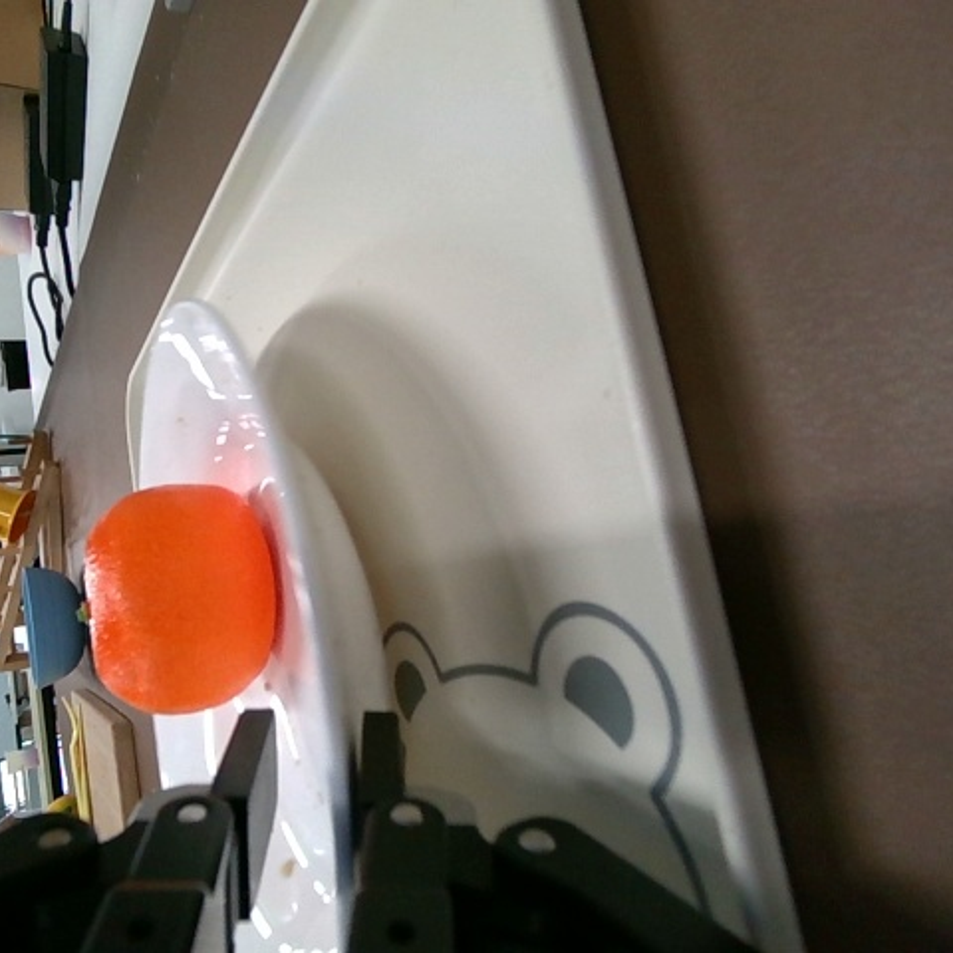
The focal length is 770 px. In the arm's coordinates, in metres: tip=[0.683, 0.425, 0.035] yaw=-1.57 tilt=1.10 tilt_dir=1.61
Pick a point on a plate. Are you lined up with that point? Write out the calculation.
Plate: pixel (199, 421)
Where the gripper would land if it went straight down: (449, 724)
Offset right in the image ≈ -0.103 m
Offset up in the image ≈ 0.065 m
Image right, in the arm's axes = (cos(yaw), sin(yaw)) = (cos(-1.57), sin(-1.57)) = (0.001, -1.000)
Image up, in the arm's axes = (-sin(yaw), cos(yaw)) = (1.000, 0.001)
Move = offset right * image right + offset up * image up = -0.103 * (0.001, -1.000) + 0.065 * (1.000, 0.001) = (0.065, 0.103) m
New position = tip + move = (0.683, 0.425) + (0.065, 0.103) = (0.748, 0.528) m
Distance to move = sqrt(0.065^2 + 0.103^2) = 0.122 m
Lined up (within 0.02 m)? 0.122 >= 0.02, so no
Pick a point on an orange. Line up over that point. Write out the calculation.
Orange: pixel (177, 574)
Where the gripper would land if it went straight down: (449, 724)
Offset right in the image ≈ -0.055 m
Offset up in the image ≈ 0.029 m
Image right, in the arm's axes = (cos(yaw), sin(yaw)) = (cos(-1.57), sin(-1.57)) = (0.001, -1.000)
Image up, in the arm's axes = (-sin(yaw), cos(yaw)) = (1.000, 0.001)
Move = offset right * image right + offset up * image up = -0.055 * (0.001, -1.000) + 0.029 * (1.000, 0.001) = (0.029, 0.055) m
New position = tip + move = (0.683, 0.425) + (0.029, 0.055) = (0.712, 0.480) m
Distance to move = sqrt(0.029^2 + 0.055^2) = 0.062 m
Lined up before moving (within 0.02 m)? 0.062 >= 0.02, so no
